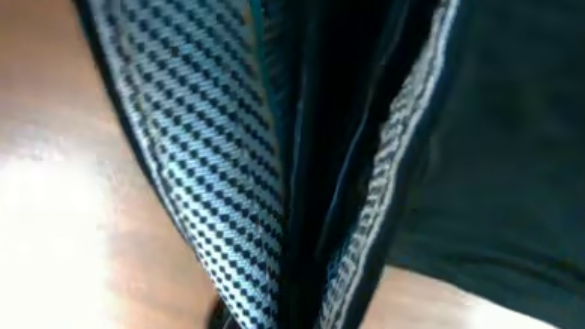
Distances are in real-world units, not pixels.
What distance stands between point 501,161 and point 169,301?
0.289 m

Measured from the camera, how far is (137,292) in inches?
16.57

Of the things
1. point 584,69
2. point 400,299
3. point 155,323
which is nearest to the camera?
point 584,69

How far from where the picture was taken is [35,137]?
38.8 centimetres

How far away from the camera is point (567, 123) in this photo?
0.328 m

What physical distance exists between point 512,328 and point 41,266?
395mm

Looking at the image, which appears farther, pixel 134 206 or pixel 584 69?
pixel 134 206

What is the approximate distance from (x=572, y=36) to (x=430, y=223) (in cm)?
15.7

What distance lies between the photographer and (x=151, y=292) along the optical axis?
419 mm

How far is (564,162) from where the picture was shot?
337 millimetres

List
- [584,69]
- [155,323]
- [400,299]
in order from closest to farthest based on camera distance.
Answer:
[584,69] → [400,299] → [155,323]

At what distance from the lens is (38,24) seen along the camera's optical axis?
1.177ft

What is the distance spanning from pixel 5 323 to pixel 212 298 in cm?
20.4

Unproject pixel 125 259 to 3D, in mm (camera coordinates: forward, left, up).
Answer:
(412, 140, -79)

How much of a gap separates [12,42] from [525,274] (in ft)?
1.401

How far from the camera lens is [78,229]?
0.409 metres

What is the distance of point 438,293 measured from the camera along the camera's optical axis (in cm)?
38.8

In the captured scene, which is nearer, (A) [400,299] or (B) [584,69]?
(B) [584,69]

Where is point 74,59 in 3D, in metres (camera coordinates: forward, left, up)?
(0.364, 0.165, 0.080)

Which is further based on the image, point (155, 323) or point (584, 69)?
point (155, 323)

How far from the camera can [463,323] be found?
1.290 feet

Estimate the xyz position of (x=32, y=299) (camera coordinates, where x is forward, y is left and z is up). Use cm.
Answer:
(43.7, 23.2, -12.1)

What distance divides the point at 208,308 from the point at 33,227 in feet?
0.536
